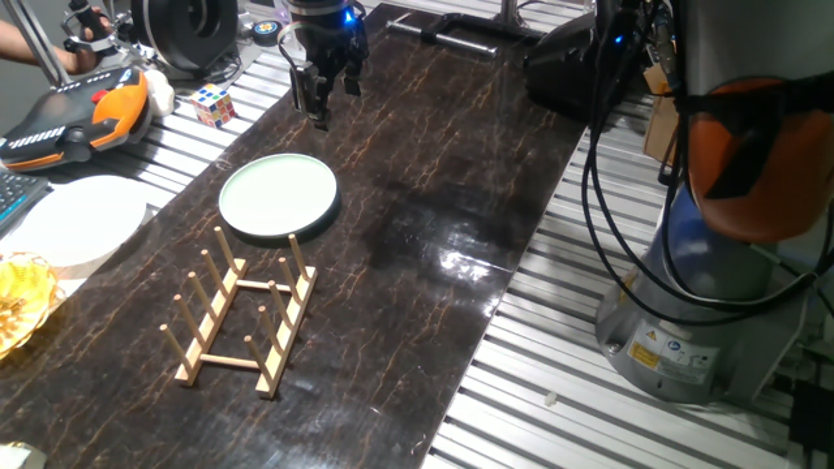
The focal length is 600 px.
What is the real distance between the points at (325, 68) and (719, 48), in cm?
45.3
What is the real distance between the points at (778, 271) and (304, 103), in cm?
54.5
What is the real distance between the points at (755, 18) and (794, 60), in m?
0.041
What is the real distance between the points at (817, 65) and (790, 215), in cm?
11.4
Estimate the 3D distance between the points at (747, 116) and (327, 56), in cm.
47.8
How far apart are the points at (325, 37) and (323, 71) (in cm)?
4.9
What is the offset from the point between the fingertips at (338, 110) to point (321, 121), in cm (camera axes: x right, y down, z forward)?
-1.6, 2.4, -4.4
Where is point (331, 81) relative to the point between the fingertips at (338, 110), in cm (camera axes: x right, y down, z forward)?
0.1, -2.1, -7.2
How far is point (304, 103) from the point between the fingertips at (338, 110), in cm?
8.6
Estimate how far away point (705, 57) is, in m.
0.476
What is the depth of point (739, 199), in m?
0.487
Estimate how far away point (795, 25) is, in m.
0.427
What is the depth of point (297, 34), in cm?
72.2
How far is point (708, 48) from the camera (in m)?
0.471
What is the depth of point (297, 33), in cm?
72.0
